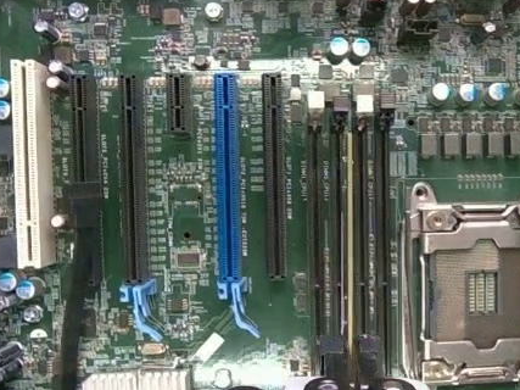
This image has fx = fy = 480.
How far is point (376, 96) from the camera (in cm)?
21.7
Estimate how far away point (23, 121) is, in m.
0.194
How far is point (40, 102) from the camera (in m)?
0.200
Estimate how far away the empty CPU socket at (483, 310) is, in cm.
22.2
